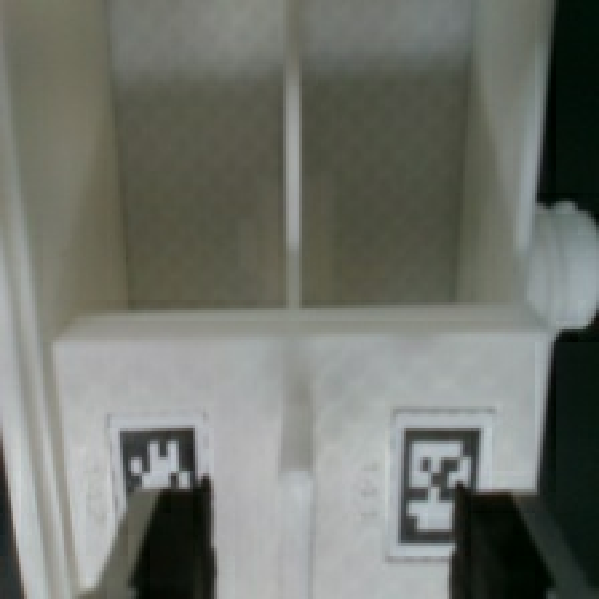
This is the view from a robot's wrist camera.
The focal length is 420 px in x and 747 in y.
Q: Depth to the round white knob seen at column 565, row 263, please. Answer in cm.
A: 12.1
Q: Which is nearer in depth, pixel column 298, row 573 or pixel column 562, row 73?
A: pixel column 298, row 573
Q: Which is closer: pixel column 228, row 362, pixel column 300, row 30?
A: pixel column 228, row 362
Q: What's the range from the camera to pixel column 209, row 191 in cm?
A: 15.5
